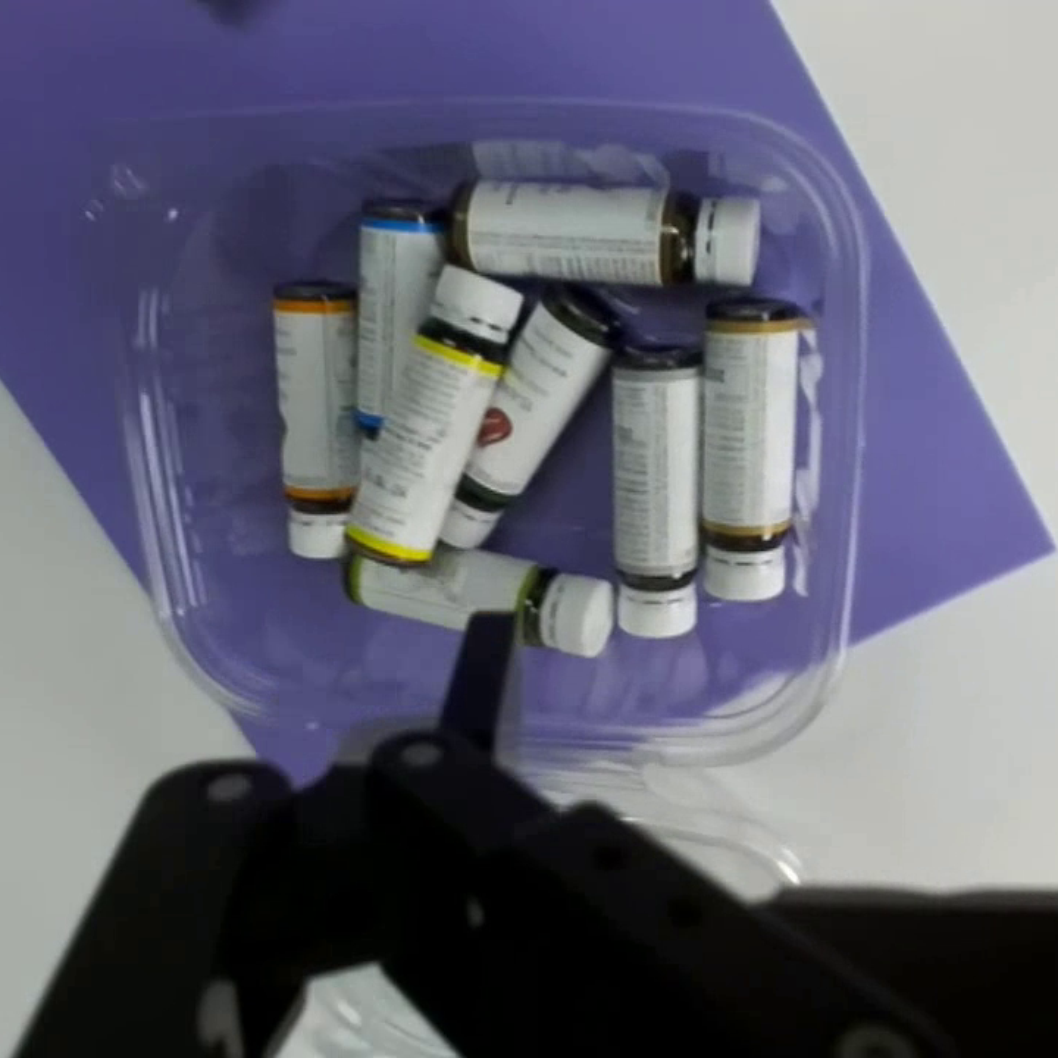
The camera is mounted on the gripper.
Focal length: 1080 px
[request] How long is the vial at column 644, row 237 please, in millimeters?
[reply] Approx. 79 millimeters
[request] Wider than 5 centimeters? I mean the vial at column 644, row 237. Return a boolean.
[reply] False
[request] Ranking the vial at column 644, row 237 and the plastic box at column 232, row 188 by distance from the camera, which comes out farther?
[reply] The plastic box
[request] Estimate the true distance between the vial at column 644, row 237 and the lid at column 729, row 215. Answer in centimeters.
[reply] Approx. 2.2 centimeters
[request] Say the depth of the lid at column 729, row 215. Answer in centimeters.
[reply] Approx. 26.9 centimeters
